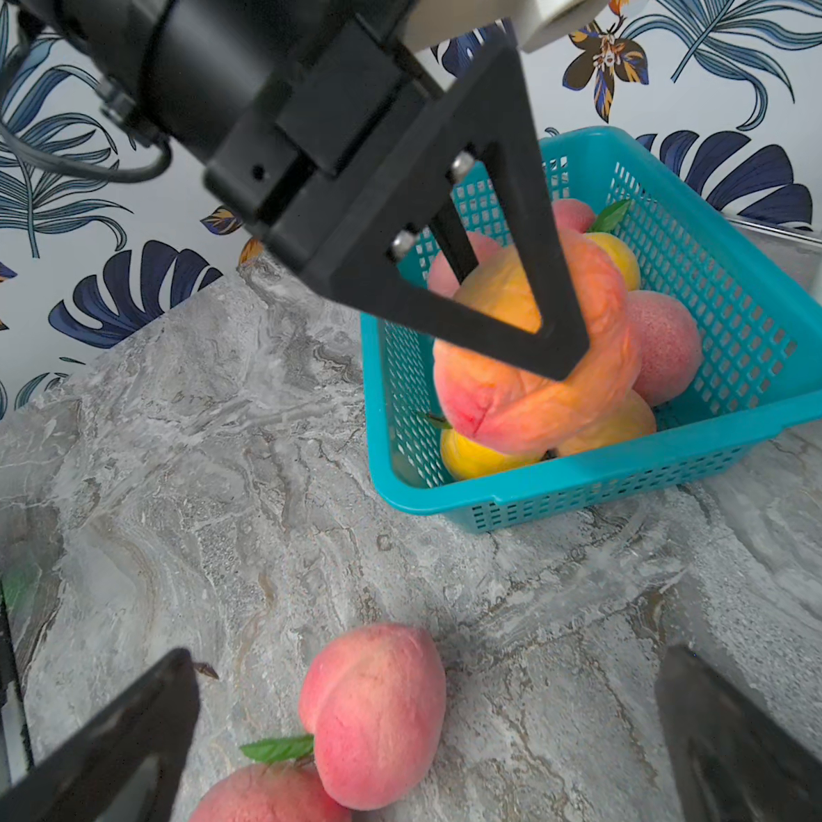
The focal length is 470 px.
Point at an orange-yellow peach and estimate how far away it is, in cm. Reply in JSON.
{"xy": [376, 690], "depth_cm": 21.7}
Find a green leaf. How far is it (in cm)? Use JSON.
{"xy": [297, 745], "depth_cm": 23.3}
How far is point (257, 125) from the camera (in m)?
0.10
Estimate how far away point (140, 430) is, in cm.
48.0
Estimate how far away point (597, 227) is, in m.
0.41
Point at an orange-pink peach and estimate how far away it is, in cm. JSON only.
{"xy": [269, 798], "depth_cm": 21.1}
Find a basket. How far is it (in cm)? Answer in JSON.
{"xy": [784, 372], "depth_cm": 27.3}
